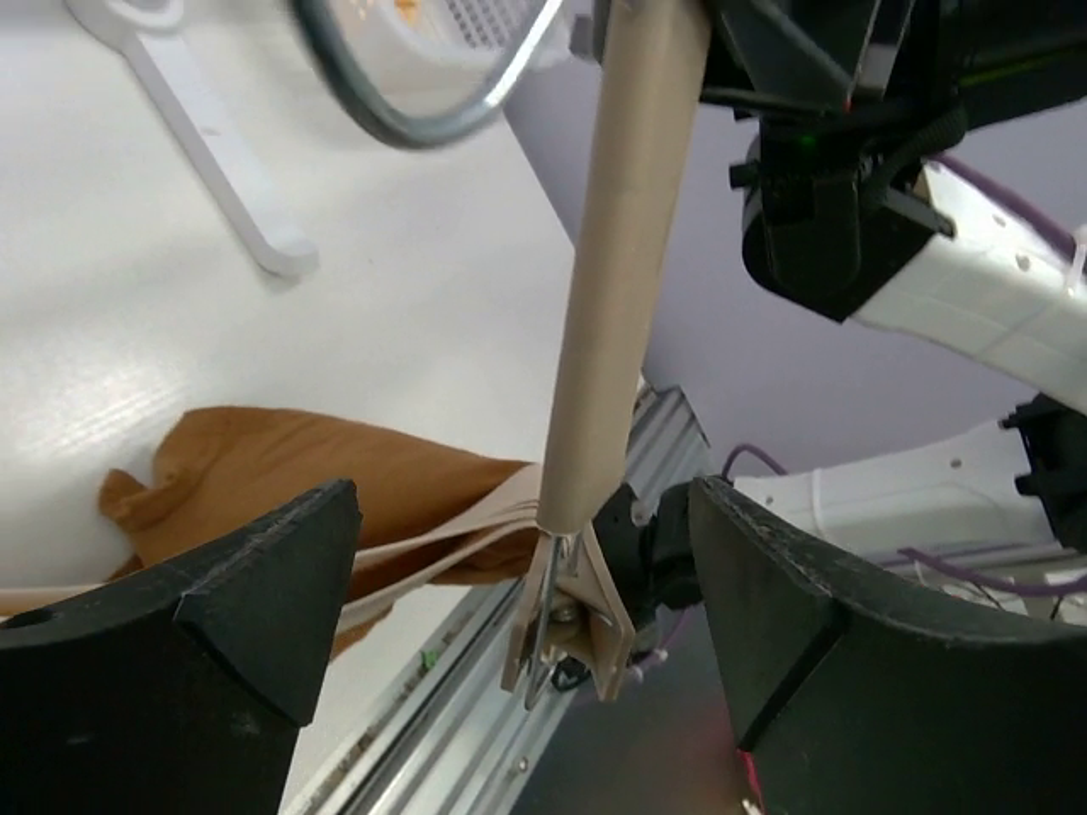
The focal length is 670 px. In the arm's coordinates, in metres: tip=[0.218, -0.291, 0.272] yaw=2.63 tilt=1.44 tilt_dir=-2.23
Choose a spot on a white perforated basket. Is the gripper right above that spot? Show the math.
White perforated basket: pixel (447, 67)
Spot straight below the gripper: (522, 489)
Offset right in the picture ~ 0.079 m, after correcting for the viewing angle (in raw pixels, the point is left of the landing spot)
Offset up in the picture ~ 0.397 m
Picture right, in the arm's axes = (cos(yaw), sin(yaw)) = (cos(2.63), sin(2.63)) = (-0.872, 0.490)
Picture up, in the arm's axes = (-sin(yaw), cos(yaw)) = (-0.490, -0.872)
Move = offset right * picture right + offset up * picture up = 0.079 * (-0.872, 0.490) + 0.397 * (-0.490, -0.872) = (-0.263, -0.307) m
Target = tip + move = (0.218, -0.291) + (-0.263, -0.307) = (-0.045, -0.598) m
Distance to move = sqrt((-0.263)**2 + (-0.307)**2) = 0.404 m
Lined up (within 0.02 m)? 0.404 >= 0.02, so no
